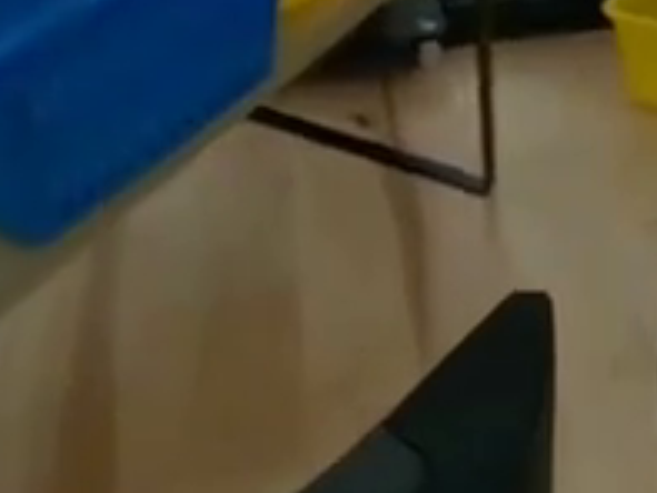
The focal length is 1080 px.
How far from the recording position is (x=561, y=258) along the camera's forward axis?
465 millimetres

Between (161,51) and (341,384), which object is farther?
(341,384)

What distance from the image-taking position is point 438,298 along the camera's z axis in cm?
45.7

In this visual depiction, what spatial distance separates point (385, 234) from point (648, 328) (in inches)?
5.04

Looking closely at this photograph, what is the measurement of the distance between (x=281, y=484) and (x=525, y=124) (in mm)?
232

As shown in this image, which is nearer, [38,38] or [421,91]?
[38,38]

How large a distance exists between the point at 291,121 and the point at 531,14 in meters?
0.150

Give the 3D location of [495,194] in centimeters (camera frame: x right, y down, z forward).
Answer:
(7.9, -2.4, 50.2)

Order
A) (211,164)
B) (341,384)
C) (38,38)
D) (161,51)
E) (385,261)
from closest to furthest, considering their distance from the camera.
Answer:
(38,38) → (161,51) → (341,384) → (385,261) → (211,164)

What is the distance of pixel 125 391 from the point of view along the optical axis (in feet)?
1.460

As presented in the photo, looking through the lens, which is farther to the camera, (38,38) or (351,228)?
(351,228)

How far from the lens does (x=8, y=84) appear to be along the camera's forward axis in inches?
9.58

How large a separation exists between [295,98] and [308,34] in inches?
9.17

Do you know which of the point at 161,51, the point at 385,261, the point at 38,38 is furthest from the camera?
the point at 385,261

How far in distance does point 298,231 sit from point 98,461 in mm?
136

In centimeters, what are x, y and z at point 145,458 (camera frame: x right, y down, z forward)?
(-6.4, 7.6, 41.9)

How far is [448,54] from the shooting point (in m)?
0.593

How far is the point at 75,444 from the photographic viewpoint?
0.429 metres

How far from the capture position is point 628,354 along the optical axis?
1.375 feet

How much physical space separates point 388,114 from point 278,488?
227 millimetres

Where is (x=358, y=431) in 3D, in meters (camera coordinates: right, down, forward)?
(0.013, 0.068, 0.413)

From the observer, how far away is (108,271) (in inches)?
19.64

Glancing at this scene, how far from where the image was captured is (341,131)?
0.548 metres
